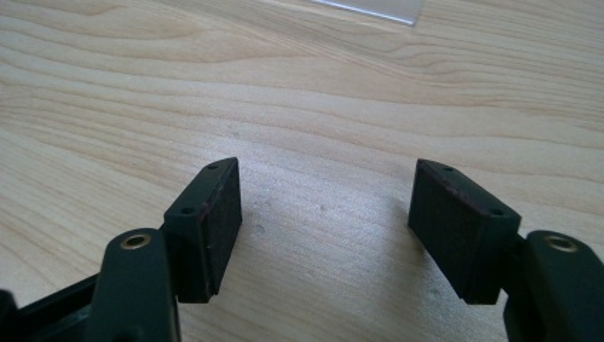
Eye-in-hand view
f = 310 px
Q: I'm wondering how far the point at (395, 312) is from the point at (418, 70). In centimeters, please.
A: ~10.4 cm
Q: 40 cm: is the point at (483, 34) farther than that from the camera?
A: no
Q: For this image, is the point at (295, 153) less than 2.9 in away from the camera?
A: no
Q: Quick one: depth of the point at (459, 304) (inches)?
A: ~3.7 in
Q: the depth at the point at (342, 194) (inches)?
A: ~4.4 in
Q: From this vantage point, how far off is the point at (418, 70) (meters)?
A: ~0.141 m
